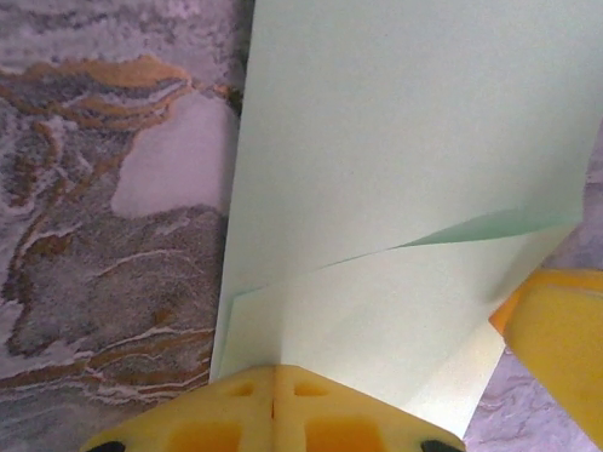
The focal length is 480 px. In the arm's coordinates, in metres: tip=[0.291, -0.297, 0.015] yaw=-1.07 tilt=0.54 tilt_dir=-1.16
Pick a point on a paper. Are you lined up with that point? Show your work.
Paper: pixel (414, 104)
Spot straight below the gripper: (267, 390)
Error right in the picture ≈ 0.027 m
Error up in the picture ≈ 0.054 m
Picture right, in the arm's axes = (cos(yaw), sin(yaw)) = (cos(-1.07), sin(-1.07)) = (0.480, -0.877)
Picture up, in the arm's axes = (-sin(yaw), cos(yaw)) = (0.877, 0.480)
Move = error right × picture right + error up × picture up = 0.027 × (0.480, -0.877) + 0.054 × (0.877, 0.480) = (0.060, 0.002) m
Goal = tip + move = (0.291, -0.297) + (0.060, 0.002) = (0.351, -0.295) m
Length of the move = √(0.060² + 0.002²) = 0.060 m
Lined up (within 0.02 m)? 0.060 ≥ 0.02, so no
